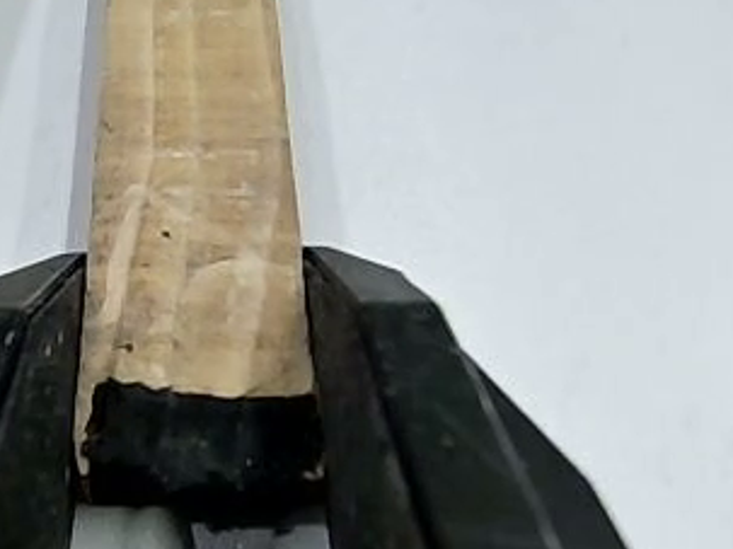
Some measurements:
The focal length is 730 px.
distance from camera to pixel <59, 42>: 11.6 centimetres
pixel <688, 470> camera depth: 10.5 centimetres
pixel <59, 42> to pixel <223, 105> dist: 3.4 centimetres
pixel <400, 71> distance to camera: 12.7 centimetres
